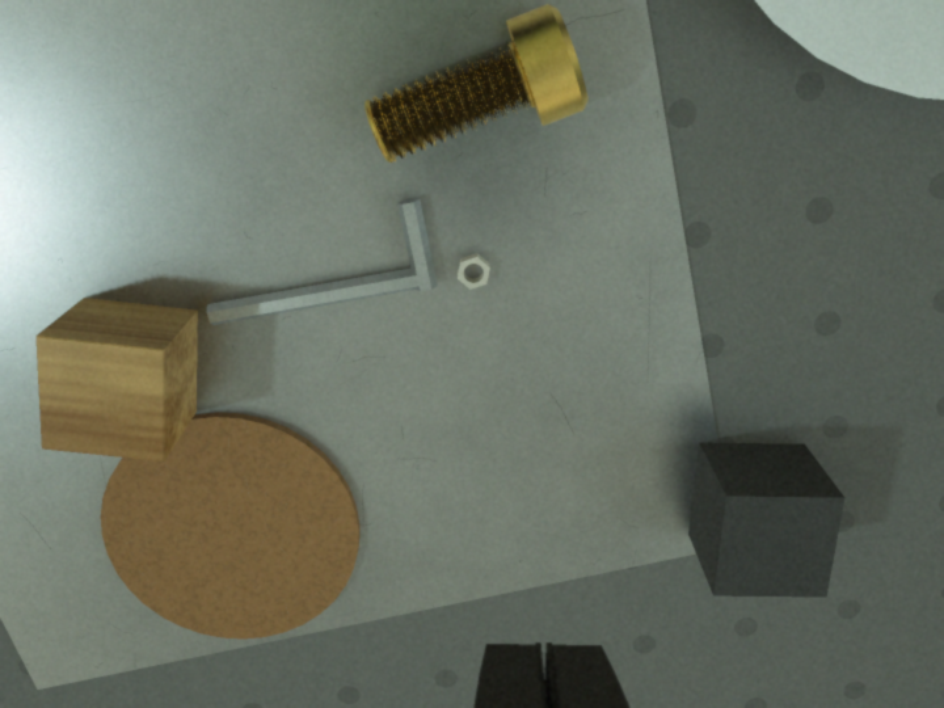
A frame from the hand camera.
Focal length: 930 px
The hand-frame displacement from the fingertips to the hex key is 5.2 centimeters left, 0.3 centimeters up and 17.7 centimeters forward.
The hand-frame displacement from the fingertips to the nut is 1.1 centimeters left, 0.4 centimeters up and 18.1 centimeters forward.
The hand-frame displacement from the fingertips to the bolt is 0.7 centimeters left, 6.6 centimeters up and 16.3 centimeters forward.
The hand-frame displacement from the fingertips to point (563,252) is 1.8 centimeters right, 1.3 centimeters up and 18.4 centimeters forward.
